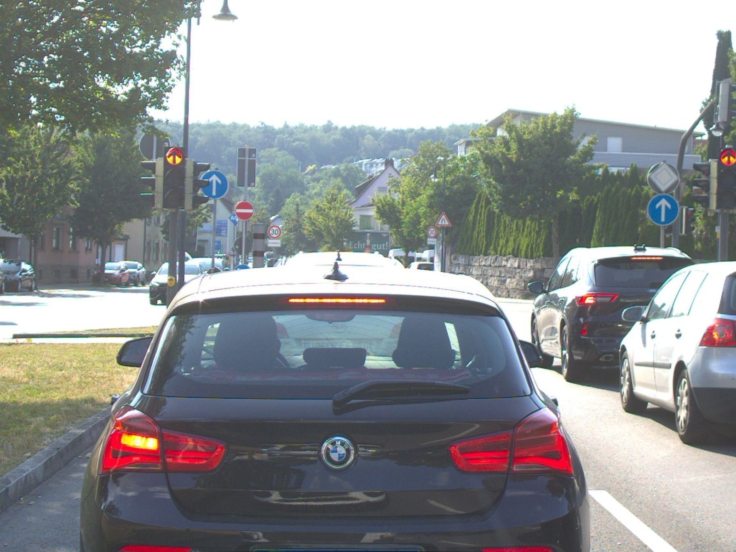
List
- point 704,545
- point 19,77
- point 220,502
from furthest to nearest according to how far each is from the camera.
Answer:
point 19,77, point 704,545, point 220,502

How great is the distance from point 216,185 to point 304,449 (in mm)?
28005

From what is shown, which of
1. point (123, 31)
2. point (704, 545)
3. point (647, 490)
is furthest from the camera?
point (123, 31)

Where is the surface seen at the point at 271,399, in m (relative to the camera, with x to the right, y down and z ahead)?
(-0.30, 0.38, 4.93)

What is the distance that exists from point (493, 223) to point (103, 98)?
60115 mm

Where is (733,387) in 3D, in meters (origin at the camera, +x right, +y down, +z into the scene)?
(2.78, 0.84, 12.02)

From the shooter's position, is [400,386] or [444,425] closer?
[444,425]

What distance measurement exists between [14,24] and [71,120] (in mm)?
4666

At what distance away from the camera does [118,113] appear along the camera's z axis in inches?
668

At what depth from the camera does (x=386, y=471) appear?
4.88m

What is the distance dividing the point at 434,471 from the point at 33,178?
72904mm

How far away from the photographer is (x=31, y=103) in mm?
15811

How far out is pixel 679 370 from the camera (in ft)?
43.6

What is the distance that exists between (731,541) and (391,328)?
3910mm

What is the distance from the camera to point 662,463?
11.6 meters

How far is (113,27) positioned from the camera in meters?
16.6

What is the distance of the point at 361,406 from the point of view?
488 cm

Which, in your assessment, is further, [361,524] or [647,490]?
[647,490]

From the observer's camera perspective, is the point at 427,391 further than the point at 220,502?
Yes

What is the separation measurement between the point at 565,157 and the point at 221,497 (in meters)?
57.4

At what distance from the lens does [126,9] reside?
16.2 m

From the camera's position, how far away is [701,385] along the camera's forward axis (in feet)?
41.2

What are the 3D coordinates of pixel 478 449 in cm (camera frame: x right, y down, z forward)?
(35, 55, 502)
